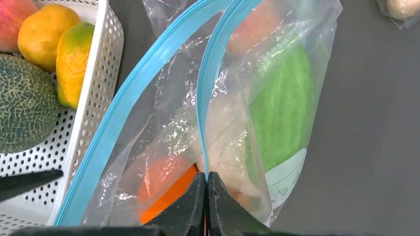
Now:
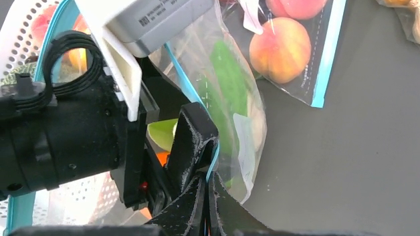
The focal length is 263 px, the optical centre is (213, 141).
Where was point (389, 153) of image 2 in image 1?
[366, 134]
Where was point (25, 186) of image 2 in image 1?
moved
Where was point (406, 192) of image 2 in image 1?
[384, 173]
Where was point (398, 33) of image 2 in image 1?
[372, 7]
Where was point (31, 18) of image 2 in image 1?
out of view
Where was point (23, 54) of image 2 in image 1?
out of view
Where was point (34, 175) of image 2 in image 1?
moved
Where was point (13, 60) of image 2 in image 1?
out of view
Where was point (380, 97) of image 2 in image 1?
[356, 76]
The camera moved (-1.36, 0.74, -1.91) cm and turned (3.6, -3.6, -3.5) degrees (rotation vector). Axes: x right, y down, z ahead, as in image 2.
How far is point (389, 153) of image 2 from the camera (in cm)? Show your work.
Same point in image 1: (366, 134)
Lens distortion: small
Without the rotation = (366, 134) rotated by (-3.6, 3.6, 3.5) degrees = (389, 161)
Disparity in y = 161 - 153 = 8 px, too small to triangulate
Depth ~ 30.8 cm
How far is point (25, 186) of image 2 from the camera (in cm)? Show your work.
Same point in image 1: it moved, so can't triangulate
Depth ~ 12.7 cm
